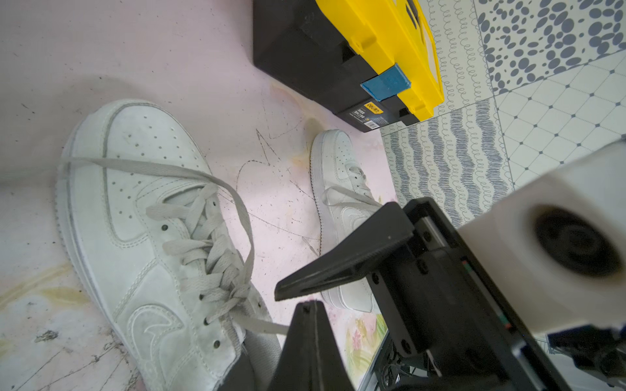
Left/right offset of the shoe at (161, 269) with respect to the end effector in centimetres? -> Left by 9.8cm.
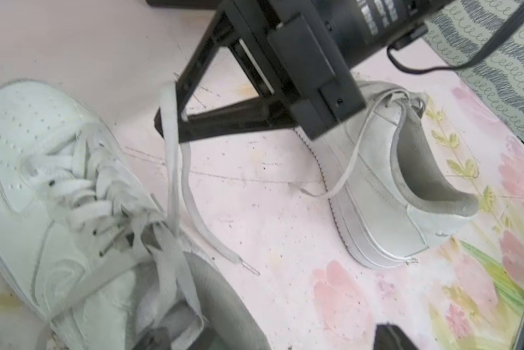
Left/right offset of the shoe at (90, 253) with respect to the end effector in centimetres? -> Left by 9.7cm.
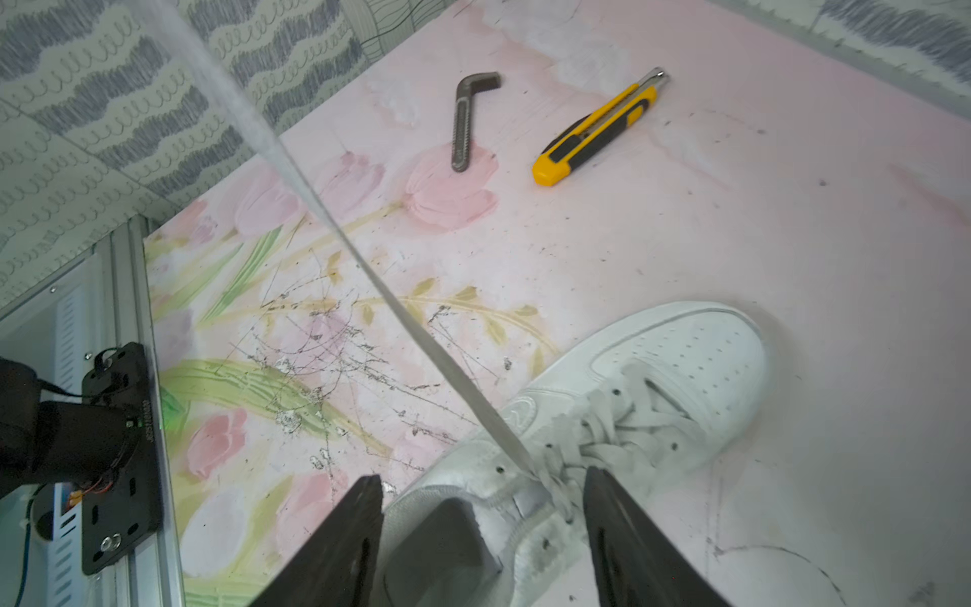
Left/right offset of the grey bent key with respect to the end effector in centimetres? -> Right by 0.4cm.
